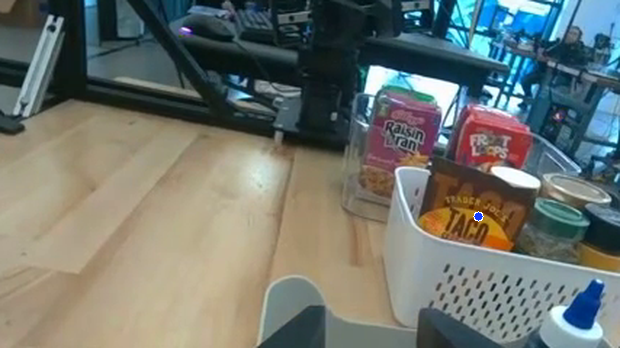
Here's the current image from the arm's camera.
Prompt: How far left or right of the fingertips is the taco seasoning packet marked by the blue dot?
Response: From here, 9.6 cm right.

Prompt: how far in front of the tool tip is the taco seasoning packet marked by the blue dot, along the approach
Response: Close to 24.5 cm.

